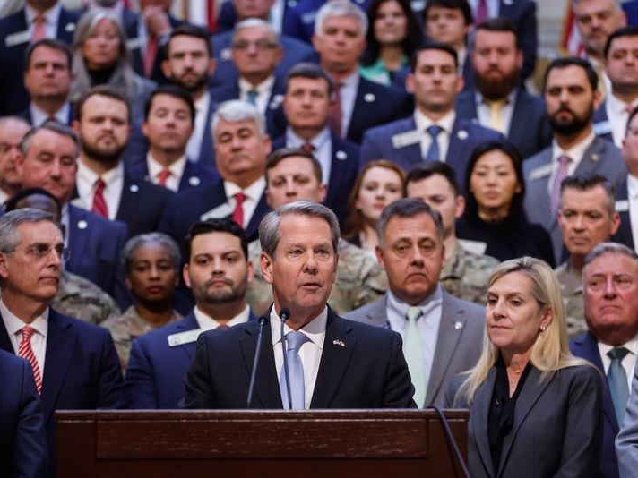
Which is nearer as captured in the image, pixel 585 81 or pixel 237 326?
pixel 237 326

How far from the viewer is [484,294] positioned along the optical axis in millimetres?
12175

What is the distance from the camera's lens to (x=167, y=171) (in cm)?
1579

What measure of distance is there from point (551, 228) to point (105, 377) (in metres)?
4.32

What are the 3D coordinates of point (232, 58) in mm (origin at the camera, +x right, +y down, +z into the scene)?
(-652, -1362, 18717)

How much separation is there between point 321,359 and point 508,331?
1.80 metres

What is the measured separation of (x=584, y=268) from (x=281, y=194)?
2.49 meters

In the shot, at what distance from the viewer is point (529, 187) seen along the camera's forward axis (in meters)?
14.8

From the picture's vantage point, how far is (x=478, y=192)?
44.8ft

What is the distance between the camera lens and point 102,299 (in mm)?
12239

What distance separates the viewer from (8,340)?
10.4m

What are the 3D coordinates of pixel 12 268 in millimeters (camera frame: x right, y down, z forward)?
(-1312, 128, 10597)

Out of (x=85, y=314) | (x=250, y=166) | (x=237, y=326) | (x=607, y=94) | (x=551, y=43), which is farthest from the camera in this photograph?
(x=551, y=43)

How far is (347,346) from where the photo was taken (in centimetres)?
802

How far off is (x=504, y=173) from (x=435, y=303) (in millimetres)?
2715

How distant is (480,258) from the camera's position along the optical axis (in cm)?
1251

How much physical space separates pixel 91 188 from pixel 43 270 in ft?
14.9

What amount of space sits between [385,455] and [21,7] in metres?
15.3

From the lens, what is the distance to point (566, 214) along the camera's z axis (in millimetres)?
12879

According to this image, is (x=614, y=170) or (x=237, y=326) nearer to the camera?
(x=237, y=326)

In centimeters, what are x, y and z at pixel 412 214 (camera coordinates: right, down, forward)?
(42, -11, 1124)

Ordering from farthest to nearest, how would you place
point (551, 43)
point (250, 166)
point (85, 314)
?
point (551, 43)
point (250, 166)
point (85, 314)

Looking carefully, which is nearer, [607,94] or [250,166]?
[250,166]
